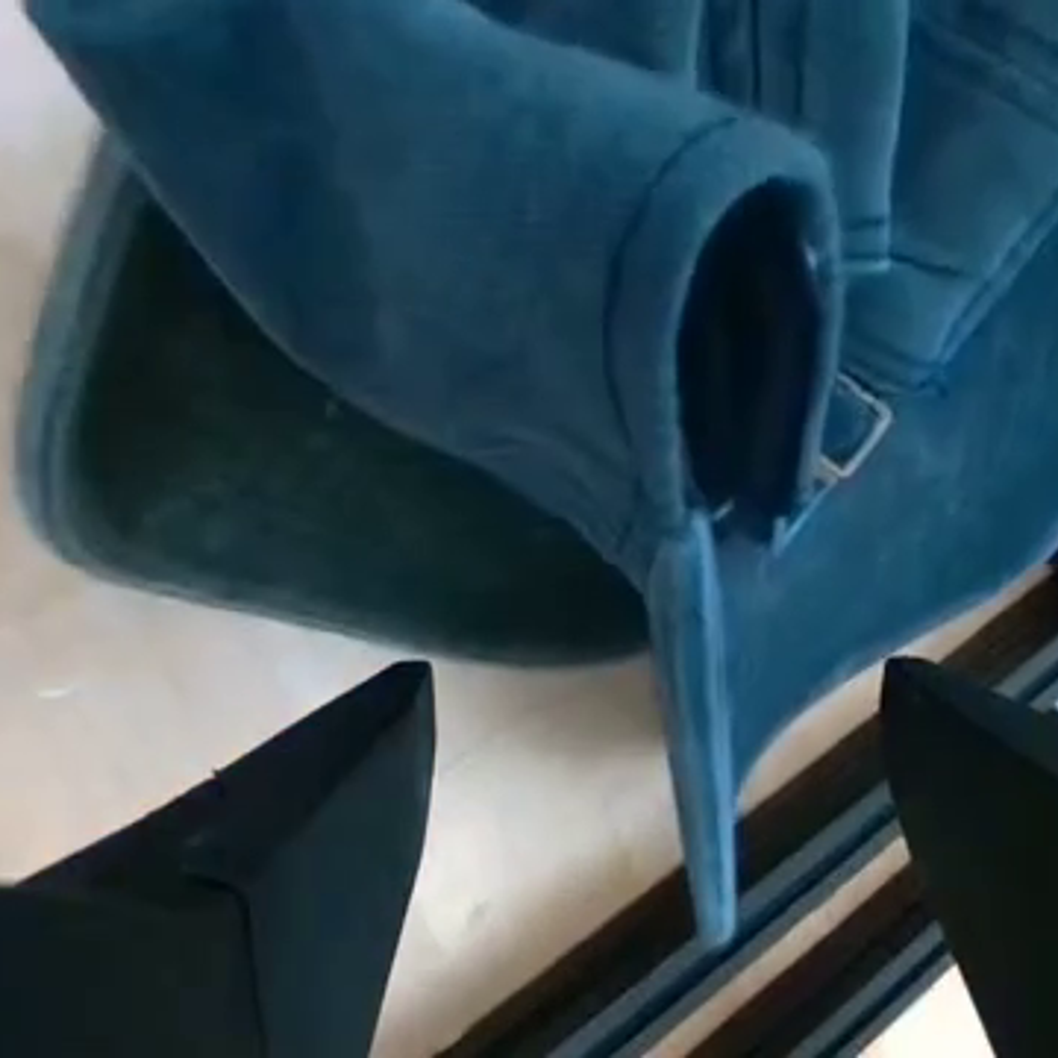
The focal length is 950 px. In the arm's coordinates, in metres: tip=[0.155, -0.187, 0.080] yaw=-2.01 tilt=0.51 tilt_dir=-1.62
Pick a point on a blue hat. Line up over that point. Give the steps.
Blue hat: pixel (645, 268)
Going straight down, the gripper lands at: (427, 571)
Error right in the picture ~ -0.020 m, after correcting for the viewing angle (in raw pixels, the point is right of the landing spot)
Error up in the picture ~ 0.044 m
Picture right, in the arm's axes = (cos(yaw), sin(yaw)) = (cos(-2.01), sin(-2.01)) = (-0.425, -0.905)
Picture up, in the arm's axes = (-sin(yaw), cos(yaw)) = (0.905, -0.425)
Move = error right * picture right + error up * picture up = -0.020 * (-0.425, -0.905) + 0.044 * (0.905, -0.425) = (0.048, -0.001) m
Goal = tip + move = (0.155, -0.187) + (0.048, -0.001) = (0.203, -0.188) m
Length of the move = sqrt(0.048**2 + (-0.001)**2) = 0.048 m
Already lined up (within 0.02 m)? 0.048 >= 0.02, so no
